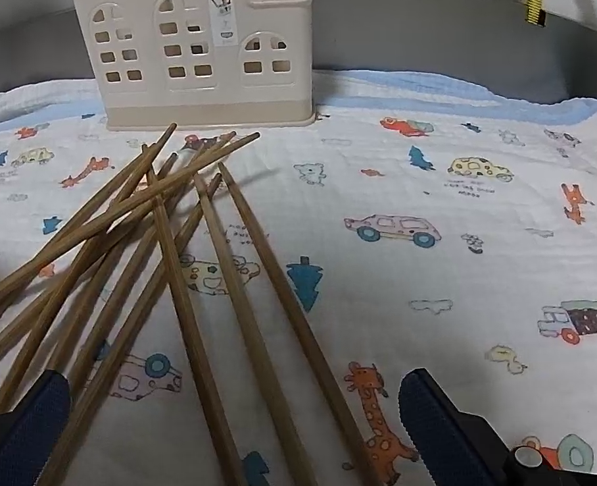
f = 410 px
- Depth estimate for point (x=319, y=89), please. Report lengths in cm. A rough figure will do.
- 38 cm
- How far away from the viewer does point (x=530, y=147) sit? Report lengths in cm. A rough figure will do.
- 32 cm
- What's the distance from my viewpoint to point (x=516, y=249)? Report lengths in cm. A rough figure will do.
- 22 cm
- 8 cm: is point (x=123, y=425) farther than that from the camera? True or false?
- True
